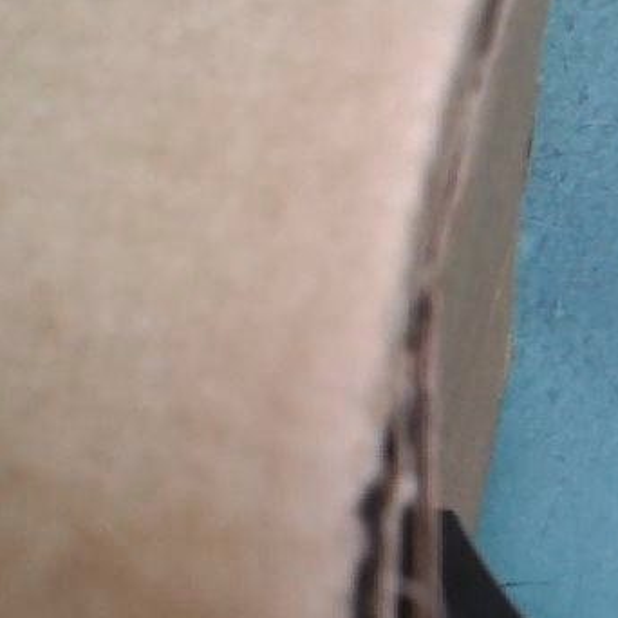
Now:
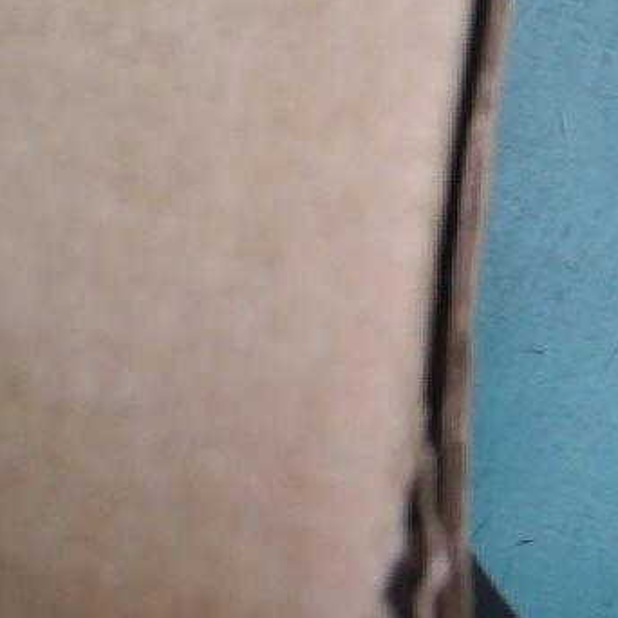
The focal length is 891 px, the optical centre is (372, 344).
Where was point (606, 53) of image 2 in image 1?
out of view
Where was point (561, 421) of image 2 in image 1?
out of view
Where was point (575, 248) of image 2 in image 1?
out of view
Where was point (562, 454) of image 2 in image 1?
out of view
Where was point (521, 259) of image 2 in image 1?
out of view
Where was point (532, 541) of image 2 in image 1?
out of view
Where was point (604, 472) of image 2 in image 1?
out of view
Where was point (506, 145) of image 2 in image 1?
out of view
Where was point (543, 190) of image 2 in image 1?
out of view
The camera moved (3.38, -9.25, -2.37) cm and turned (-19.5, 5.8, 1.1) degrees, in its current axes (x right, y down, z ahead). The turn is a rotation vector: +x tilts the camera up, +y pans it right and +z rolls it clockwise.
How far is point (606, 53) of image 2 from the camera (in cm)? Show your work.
Match in image 1: out of view, so can't triangulate
Depth: about 25.5 cm
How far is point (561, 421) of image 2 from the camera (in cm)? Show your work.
Match in image 1: out of view, so can't triangulate
Depth: about 25.7 cm
